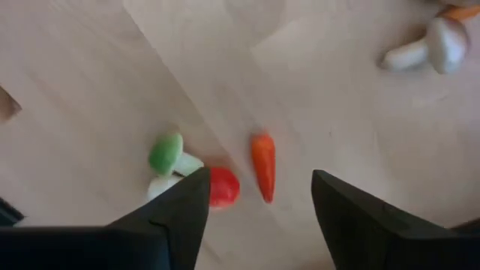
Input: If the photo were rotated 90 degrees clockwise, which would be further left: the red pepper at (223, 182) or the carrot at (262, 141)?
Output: the red pepper
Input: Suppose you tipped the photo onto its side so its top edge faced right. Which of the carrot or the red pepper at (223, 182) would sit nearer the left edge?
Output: the red pepper
